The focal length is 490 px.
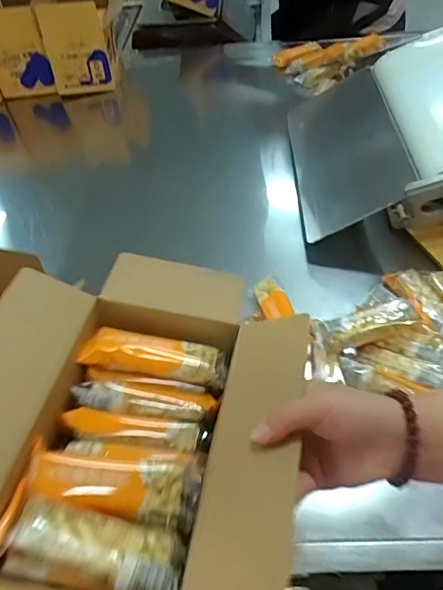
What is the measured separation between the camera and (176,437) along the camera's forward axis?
1.370 feet

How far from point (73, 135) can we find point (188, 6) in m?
0.437

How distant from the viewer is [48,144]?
124.9 cm

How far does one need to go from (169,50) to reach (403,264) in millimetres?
996

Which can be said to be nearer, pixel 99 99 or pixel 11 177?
pixel 99 99

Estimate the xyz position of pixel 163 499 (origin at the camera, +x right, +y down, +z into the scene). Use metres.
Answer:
(-0.042, 0.149, 0.367)

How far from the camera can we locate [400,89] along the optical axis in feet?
3.029

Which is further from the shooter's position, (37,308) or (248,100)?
(248,100)

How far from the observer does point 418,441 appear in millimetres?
328

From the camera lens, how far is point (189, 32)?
4.232 feet

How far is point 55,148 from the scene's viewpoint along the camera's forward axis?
49.44 inches

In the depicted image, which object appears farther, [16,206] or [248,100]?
[16,206]

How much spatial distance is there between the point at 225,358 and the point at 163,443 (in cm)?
9.3

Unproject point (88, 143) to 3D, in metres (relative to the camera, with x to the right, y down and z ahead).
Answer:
(-0.332, -0.380, 1.233)

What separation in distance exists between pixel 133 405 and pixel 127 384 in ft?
0.072

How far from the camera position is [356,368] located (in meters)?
0.569

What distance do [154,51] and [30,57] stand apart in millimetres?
405

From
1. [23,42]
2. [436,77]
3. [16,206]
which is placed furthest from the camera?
[16,206]

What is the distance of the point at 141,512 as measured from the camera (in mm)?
359

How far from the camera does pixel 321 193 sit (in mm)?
1205

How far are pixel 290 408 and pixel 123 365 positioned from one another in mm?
169

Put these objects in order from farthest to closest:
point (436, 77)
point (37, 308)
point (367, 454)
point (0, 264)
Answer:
point (436, 77), point (0, 264), point (37, 308), point (367, 454)

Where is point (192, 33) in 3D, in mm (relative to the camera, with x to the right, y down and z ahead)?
(-78, -698, 1290)
